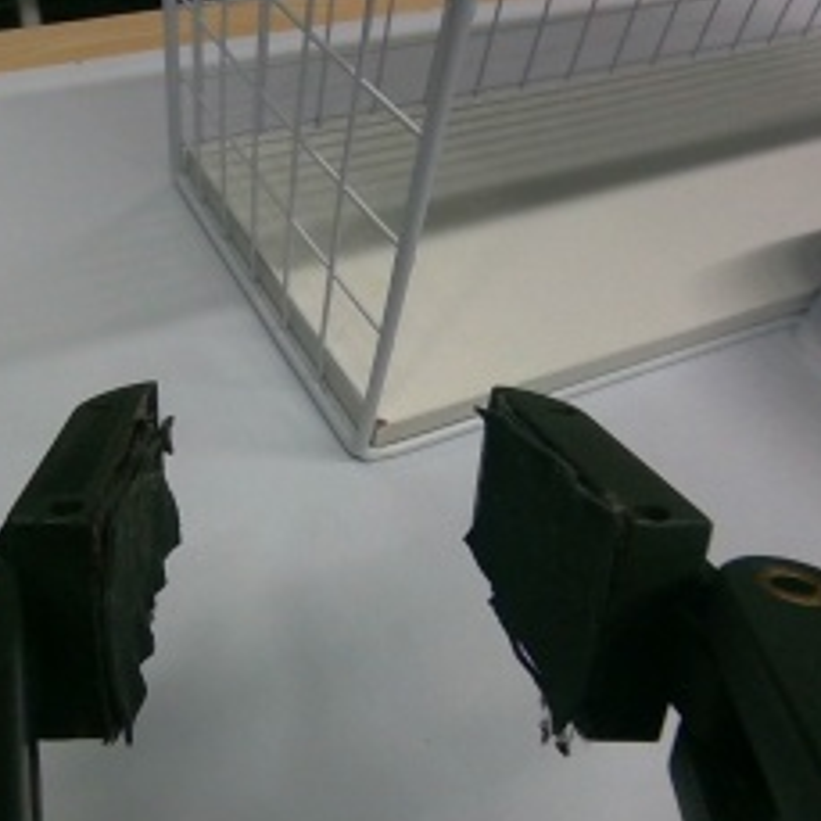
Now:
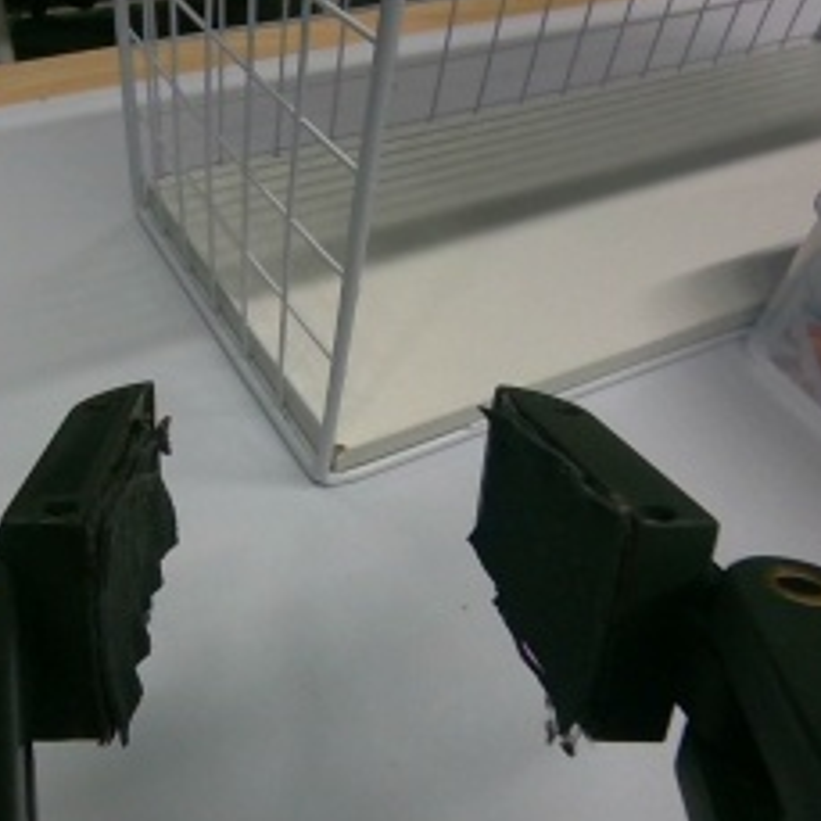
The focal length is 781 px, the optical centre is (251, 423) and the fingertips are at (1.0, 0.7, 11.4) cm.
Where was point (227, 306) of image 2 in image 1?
[267, 276]
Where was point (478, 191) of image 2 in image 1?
[526, 168]
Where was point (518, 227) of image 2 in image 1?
[566, 205]
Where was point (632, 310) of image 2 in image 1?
[683, 292]
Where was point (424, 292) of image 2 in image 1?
[469, 267]
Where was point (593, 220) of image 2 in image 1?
[643, 200]
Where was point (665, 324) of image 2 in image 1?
[716, 308]
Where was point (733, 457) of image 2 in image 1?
[785, 446]
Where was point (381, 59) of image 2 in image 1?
[455, 21]
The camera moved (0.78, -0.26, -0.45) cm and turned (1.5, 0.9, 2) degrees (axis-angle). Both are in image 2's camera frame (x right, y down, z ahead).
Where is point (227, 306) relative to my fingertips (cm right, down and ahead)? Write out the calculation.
Same point in image 1: (267, 276)
Lens distortion: small
With the camera's turn undone = (267, 276) rotated by (-1.5, -0.9, -2) degrees = (250, 297)
Disparity in x = 250 - 227 = 23 px
Pixels from centre = 250 - 251 = -1 px
Depth = (focal length × move right - pixels from centre × move ahead) / disparity = (781 × 0.78 - (-1) × (-0.45)) / 23 = (609.18 - 0.45) / 23 = 608.73 / 23 = 26.5 cm
Right of the camera = (x - centre x) × depth / focal length = (227 - 251) × 26.5 / 781 = -0.8 cm
Down from the camera = (y - centre y) × depth / focal length = (306 - 423) × 26.5 / 781 = -4.0 cm
From the fingertips = (right, down, depth) - fingertips = (-0.8, -4.0, 26.5) - (1.0, 0.7, 11.4) = (-1.8, -4.7, 15.1) cm
Would closing now pinch that exact spot? no
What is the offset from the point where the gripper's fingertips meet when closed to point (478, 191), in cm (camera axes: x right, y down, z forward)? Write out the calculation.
Same point in image 1: (526, 168)
Lens distortion: small
With the camera's turn undone = (526, 168) rotated by (-1.5, -0.9, -2) degrees = (502, 183)
Disparity in x = 502 - 478 = 24 px
Pixels from centre = 502 - 251 = 251 px
Depth = (focal length × move right - pixels from centre × move ahead) / disparity = (781 × 0.78 - 251 × (-0.45)) / 24 = (609.18 - (-112.95)) / 24 = 722.13 / 24 = 30.1 cm
Right of the camera = (x - centre x) × depth / focal length = (478 - 251) × 30.1 / 781 = 8.7 cm
Down from the camera = (y - centre y) × depth / focal length = (191 - 423) × 30.1 / 781 = -8.9 cm
From the fingertips = (right, down, depth) - fingertips = (8.7, -8.9, 30.1) - (1.0, 0.7, 11.4) = (7.7, -9.6, 18.7) cm
Would closing now pinch that exact spot? no
